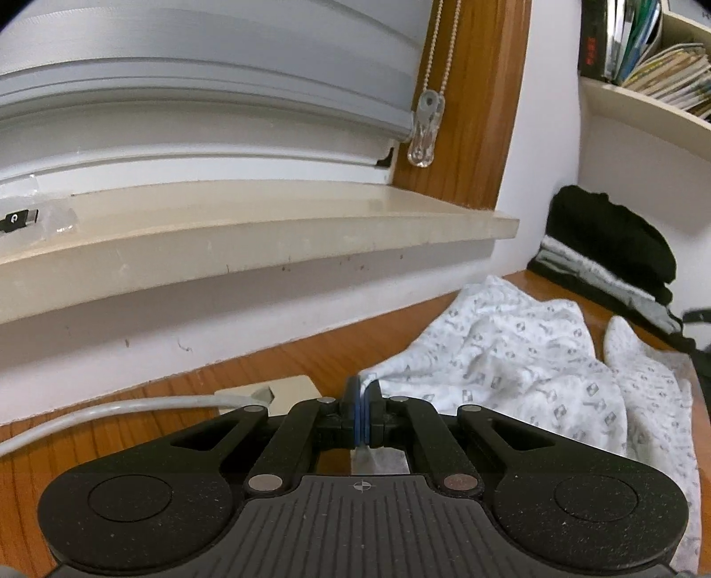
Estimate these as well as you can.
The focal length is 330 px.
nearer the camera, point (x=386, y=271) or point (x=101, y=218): Point (x=101, y=218).
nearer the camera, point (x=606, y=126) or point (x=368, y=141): Point (x=368, y=141).
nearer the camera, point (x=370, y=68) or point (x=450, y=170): Point (x=370, y=68).
